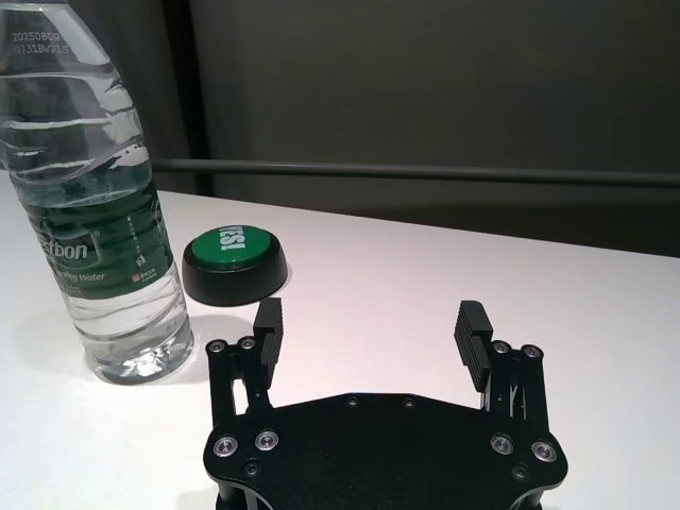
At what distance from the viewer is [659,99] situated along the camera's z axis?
0.777 metres

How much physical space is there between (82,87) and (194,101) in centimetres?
85.0

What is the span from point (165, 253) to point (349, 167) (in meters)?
0.544

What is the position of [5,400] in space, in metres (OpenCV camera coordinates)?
(-0.205, 0.085, 0.252)

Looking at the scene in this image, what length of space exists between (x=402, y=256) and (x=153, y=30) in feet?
2.443

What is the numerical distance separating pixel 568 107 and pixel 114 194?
2.853 feet

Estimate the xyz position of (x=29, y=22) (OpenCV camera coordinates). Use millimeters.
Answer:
(-127, -96, 168)

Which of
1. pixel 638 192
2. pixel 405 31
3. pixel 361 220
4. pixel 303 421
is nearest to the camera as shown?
pixel 303 421

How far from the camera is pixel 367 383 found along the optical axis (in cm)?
26.5

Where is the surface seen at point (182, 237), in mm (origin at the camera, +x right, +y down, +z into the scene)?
(-165, -23, 431)

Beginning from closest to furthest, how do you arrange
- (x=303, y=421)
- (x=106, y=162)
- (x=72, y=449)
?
(x=303, y=421)
(x=106, y=162)
(x=72, y=449)

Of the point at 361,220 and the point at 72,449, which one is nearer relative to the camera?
the point at 72,449

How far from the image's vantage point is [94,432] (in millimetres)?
232

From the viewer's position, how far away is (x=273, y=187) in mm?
1019

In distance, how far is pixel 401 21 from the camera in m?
0.780

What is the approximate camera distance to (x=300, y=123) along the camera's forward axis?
91.9cm

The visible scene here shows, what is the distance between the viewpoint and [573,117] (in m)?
0.823

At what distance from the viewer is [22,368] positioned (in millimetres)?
275

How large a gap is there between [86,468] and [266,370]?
0.146 m

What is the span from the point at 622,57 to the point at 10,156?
92.7cm

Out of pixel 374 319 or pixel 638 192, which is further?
pixel 638 192

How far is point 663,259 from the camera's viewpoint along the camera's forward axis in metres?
0.393

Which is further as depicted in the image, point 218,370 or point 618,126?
point 618,126
